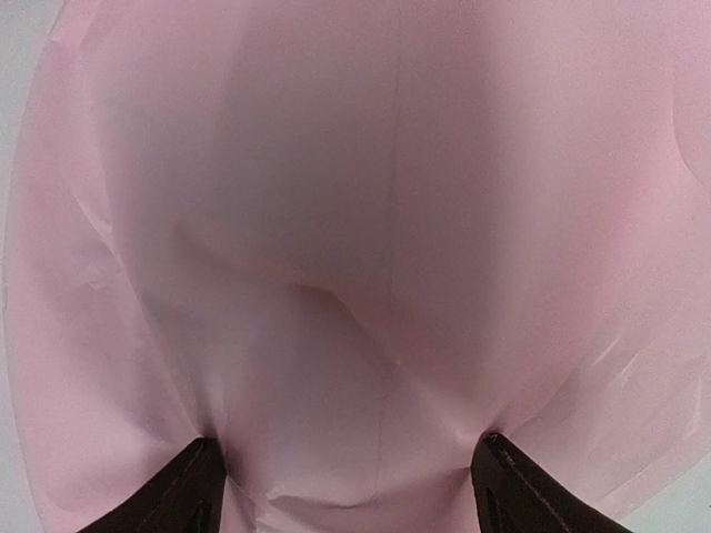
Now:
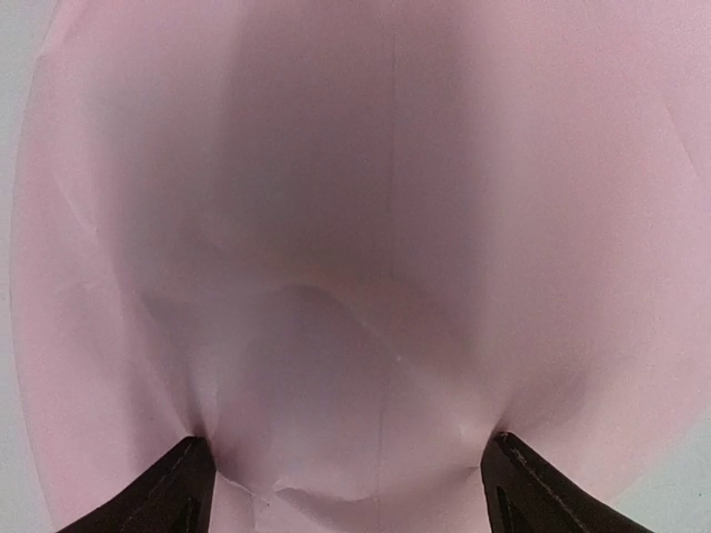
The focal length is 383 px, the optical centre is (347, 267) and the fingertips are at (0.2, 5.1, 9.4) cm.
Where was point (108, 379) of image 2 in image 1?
[112, 378]
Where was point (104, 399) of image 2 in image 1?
[108, 398]
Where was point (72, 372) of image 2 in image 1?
[72, 372]
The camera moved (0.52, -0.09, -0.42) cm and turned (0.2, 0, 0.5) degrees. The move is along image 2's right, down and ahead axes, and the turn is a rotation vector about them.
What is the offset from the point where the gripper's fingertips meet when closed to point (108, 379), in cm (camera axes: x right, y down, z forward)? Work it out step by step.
Match in image 1: (112, 378)
Lens distortion: too large to triangulate
Depth ≈ 10.2 cm
Right of the camera ≈ -7.6 cm
Down from the camera ≈ 3.6 cm
From the fingertips = (right, down, depth) - fingertips = (-7.6, 3.6, 10.2) - (0.2, 5.1, 9.4) = (-7.8, -1.5, 0.8) cm
Between the fingers? no
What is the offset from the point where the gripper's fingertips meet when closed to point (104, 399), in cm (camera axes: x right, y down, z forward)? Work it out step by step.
Match in image 1: (108, 398)
Lens distortion: too large to triangulate
Depth ≈ 10.2 cm
Right of the camera ≈ -7.9 cm
Down from the camera ≈ 4.3 cm
From the fingertips = (right, down, depth) - fingertips = (-7.9, 4.3, 10.2) - (0.2, 5.1, 9.4) = (-8.1, -0.8, 0.8) cm
Between the fingers? no
